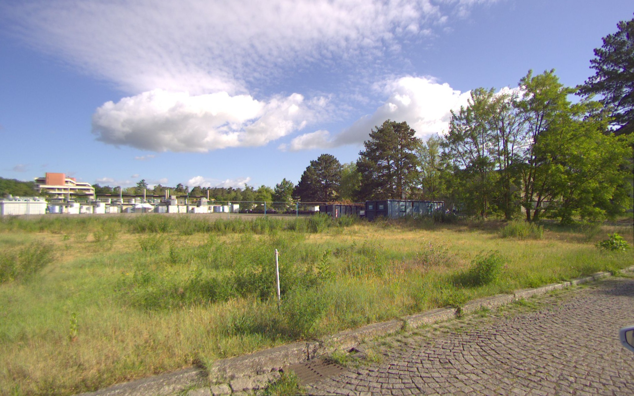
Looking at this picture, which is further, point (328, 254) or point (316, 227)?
point (316, 227)

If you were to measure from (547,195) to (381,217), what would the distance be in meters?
10.8

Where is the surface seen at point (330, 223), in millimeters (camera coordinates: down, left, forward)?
(1345, -621, 19230)

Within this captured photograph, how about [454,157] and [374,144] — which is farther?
[374,144]

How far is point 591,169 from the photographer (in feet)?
68.5

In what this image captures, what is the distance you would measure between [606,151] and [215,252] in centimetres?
2117

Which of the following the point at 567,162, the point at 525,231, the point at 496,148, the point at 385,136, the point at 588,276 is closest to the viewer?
the point at 588,276

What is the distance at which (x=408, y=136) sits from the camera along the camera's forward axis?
2703 inches

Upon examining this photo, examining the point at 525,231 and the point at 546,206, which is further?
the point at 546,206

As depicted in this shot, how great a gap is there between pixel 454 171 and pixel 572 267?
17479mm

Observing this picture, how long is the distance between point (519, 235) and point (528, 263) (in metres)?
8.26

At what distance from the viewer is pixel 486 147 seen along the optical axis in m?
22.2

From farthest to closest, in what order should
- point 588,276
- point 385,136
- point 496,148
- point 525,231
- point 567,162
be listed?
point 385,136 > point 496,148 > point 567,162 > point 525,231 > point 588,276

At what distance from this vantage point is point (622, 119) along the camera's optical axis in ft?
104

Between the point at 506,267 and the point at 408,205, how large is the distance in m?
18.7

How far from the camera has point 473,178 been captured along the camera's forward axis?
78.1 ft

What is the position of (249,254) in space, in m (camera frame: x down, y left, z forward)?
(1.39, 1.87, 8.72)

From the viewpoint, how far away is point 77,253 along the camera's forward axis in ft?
30.4

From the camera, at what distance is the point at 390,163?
207 ft

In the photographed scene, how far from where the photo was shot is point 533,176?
74.8 feet

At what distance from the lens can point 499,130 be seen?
79.6ft

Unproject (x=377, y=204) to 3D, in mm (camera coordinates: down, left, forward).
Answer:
(272, -4353, 24332)

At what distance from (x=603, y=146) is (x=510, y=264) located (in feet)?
52.4
